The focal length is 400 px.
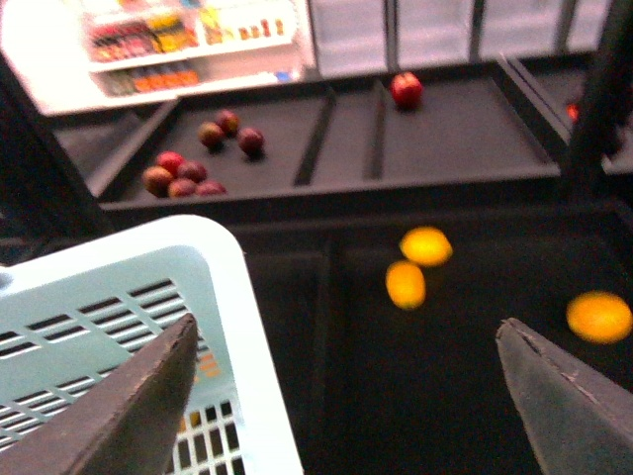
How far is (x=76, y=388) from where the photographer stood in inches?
11.24

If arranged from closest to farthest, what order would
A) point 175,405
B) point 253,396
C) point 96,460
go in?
point 96,460 → point 175,405 → point 253,396

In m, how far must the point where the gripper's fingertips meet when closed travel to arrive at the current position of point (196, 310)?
0.180

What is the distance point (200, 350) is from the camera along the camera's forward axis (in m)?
0.303

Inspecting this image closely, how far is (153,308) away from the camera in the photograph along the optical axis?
246mm

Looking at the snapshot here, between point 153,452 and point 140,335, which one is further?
point 140,335

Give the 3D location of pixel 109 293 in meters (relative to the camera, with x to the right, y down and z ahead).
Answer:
(-0.121, 0.030, 0.229)

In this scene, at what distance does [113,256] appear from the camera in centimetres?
21.8

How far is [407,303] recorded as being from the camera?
659 millimetres

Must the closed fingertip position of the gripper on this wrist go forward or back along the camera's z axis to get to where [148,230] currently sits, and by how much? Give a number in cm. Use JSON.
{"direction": "forward", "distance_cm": 12.7}

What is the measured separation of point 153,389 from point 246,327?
0.108 metres

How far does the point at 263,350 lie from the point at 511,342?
4.40 inches

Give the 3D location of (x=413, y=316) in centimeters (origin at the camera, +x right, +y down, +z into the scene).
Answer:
(16.2, 12.3, 65.6)

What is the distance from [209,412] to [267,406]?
248 millimetres

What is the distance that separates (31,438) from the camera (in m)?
0.061

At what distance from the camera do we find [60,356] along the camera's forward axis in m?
0.259

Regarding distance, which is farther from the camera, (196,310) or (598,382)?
(196,310)

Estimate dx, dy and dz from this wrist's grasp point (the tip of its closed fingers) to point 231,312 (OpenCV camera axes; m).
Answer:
(-0.049, 0.011, 0.089)

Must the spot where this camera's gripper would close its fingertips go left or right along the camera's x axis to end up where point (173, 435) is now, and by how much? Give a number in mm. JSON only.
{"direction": "left", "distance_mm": 40}

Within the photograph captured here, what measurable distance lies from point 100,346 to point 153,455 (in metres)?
0.218

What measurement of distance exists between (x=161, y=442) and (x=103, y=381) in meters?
0.019

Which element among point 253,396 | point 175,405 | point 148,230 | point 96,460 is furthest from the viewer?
point 148,230

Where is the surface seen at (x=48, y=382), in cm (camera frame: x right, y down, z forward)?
(-18.7, 9.8, 27.1)

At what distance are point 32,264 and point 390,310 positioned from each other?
54.5 centimetres

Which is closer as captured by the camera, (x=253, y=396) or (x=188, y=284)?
(x=253, y=396)

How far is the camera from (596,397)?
70 millimetres

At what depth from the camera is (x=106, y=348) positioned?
0.876 ft
